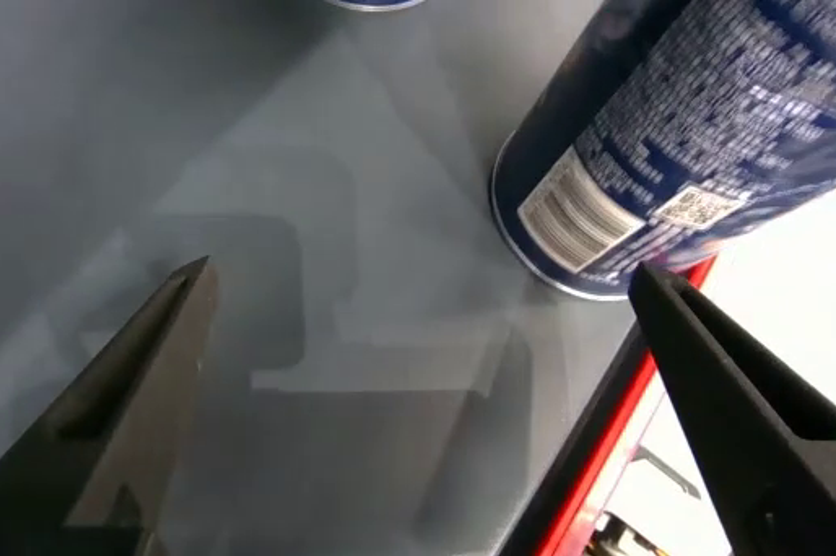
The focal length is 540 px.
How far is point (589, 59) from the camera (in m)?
0.113
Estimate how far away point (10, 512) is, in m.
0.065
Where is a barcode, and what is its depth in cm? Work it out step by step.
Pixel: (578, 225)
Edges: (541, 184), (608, 250)
Size in pixels = √((608 - 541)² + (250 - 184)²) = 94 px
Actual size ≈ 2.4 cm
Distance from the camera = focal length · actual size / size in pixels = 540 · 2.4 / 94 = 13.8 cm
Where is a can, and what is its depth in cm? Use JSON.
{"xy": [719, 106], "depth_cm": 8.9}
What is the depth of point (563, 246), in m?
0.145
